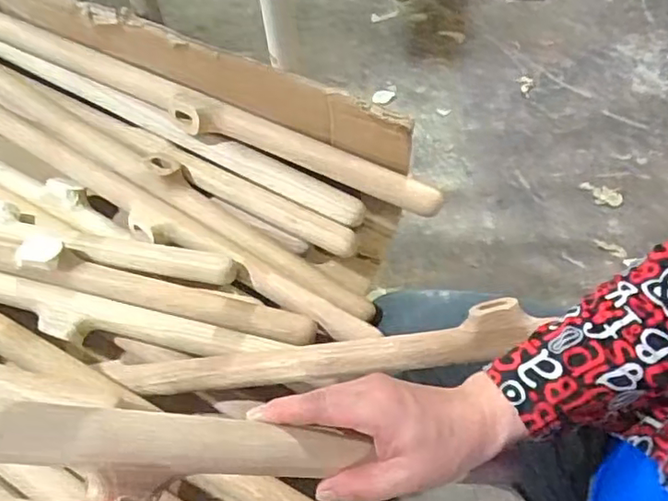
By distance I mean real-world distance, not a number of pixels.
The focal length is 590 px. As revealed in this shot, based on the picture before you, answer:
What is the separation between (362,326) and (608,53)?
0.793 meters

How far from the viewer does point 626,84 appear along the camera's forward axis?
1.020 meters

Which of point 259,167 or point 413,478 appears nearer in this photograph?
point 413,478

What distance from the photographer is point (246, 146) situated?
619mm

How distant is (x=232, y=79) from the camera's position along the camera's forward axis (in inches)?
23.00

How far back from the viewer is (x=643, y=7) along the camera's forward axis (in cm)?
112.1

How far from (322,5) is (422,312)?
788 millimetres

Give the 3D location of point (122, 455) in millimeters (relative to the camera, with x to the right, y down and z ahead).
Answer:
(-108, 104, 300)

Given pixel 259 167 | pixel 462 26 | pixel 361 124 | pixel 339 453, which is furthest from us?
pixel 462 26

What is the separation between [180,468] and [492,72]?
92.4 cm

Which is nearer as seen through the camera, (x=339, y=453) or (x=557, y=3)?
(x=339, y=453)

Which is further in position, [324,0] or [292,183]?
[324,0]

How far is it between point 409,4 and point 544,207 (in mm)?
504

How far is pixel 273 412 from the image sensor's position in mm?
350

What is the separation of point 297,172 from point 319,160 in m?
0.029

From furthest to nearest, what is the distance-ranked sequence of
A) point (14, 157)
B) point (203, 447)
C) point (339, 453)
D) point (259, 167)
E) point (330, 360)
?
1. point (14, 157)
2. point (259, 167)
3. point (330, 360)
4. point (339, 453)
5. point (203, 447)

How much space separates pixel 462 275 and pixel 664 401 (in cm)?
46.1

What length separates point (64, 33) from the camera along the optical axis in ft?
2.135

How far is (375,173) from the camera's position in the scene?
1.881 feet

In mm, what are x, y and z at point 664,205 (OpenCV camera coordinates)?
(495, -67, 885)

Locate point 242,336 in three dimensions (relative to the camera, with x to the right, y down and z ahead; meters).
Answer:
(-0.086, 0.081, 0.555)

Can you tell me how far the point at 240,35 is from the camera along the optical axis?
1120 millimetres

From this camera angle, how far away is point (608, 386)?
36.7 centimetres
